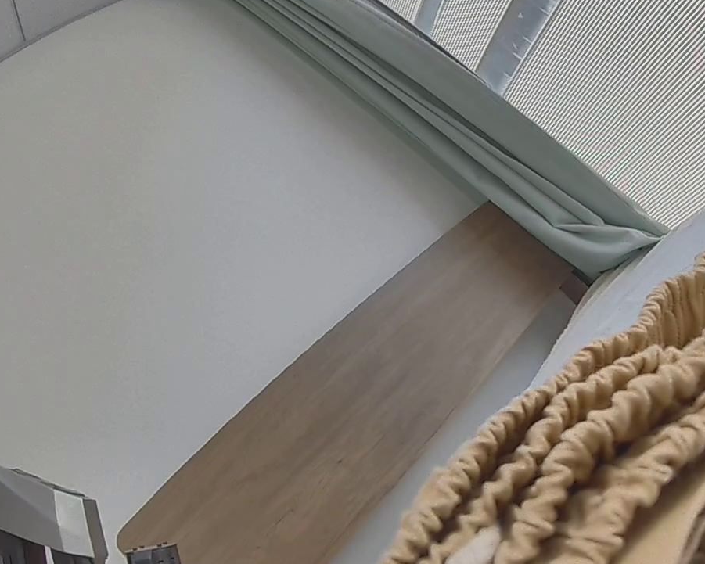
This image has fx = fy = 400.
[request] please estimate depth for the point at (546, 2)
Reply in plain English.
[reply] Around 92.7 centimetres.
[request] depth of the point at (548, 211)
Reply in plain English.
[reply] Estimated at 113.3 centimetres.
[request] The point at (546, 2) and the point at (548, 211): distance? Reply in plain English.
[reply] About 61.4 centimetres, straight-line.
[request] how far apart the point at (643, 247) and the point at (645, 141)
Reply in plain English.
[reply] Around 30.6 centimetres, point to point.
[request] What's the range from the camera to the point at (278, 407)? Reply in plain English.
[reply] The point at (278, 407) sits about 96.8 centimetres away.
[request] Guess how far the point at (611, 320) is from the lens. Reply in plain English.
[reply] The point at (611, 320) sits about 79.5 centimetres away.
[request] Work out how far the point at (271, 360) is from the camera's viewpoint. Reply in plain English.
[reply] Depth: 105.3 centimetres.
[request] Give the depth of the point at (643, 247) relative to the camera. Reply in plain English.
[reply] 96.1 centimetres or so.
